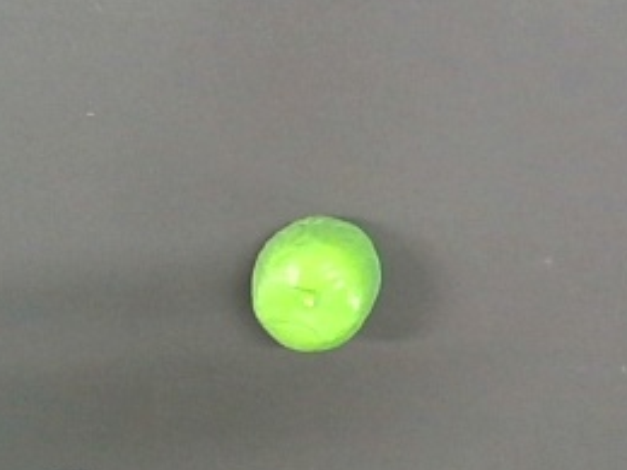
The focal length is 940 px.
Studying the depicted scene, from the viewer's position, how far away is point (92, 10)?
55.9 cm

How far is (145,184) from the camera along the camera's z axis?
582 mm

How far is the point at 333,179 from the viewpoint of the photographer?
0.568 meters

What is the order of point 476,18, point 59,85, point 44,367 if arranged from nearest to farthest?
point 476,18 → point 59,85 → point 44,367

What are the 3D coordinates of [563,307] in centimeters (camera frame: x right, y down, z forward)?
(15.6, 4.5, 57.2)

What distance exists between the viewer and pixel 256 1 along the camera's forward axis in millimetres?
547

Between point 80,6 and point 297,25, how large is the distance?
12.8 centimetres

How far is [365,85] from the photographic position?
55.2cm

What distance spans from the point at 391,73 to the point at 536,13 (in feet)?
0.302

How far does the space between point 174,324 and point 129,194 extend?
0.087 meters

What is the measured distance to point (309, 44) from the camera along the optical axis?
0.549m

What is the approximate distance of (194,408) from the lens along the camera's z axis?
2.021 ft

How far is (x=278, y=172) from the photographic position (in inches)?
22.48

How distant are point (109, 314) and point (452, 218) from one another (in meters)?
0.223

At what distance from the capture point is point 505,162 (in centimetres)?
55.4

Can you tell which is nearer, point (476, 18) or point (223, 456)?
point (476, 18)

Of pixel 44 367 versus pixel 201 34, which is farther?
pixel 44 367

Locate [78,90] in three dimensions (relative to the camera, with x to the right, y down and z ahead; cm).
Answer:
(-13.9, -8.7, 57.2)

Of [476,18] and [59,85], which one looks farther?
[59,85]

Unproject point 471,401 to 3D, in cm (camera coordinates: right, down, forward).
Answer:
(10.1, 10.6, 59.5)

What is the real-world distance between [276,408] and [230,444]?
39 millimetres

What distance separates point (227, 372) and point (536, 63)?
0.893 ft

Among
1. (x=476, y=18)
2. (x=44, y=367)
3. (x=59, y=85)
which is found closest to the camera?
(x=476, y=18)
